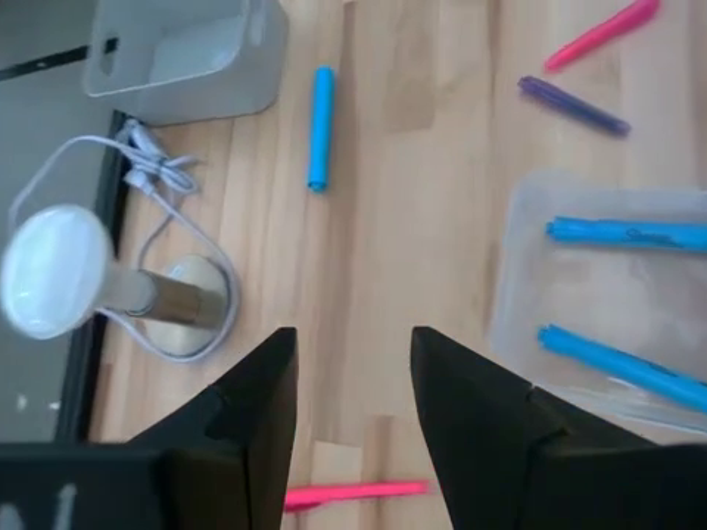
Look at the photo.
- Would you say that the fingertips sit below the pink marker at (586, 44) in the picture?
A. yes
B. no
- A
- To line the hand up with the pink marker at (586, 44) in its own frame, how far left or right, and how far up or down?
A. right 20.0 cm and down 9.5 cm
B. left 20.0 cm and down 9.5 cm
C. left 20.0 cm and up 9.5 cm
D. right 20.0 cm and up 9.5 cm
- D
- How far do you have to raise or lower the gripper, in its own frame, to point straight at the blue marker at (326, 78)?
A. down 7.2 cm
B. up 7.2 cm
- B
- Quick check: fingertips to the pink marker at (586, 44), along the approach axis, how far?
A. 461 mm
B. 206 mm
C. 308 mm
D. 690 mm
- C
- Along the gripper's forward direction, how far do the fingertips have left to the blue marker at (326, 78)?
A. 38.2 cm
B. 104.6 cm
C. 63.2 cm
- A
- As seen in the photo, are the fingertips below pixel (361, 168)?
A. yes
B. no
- A
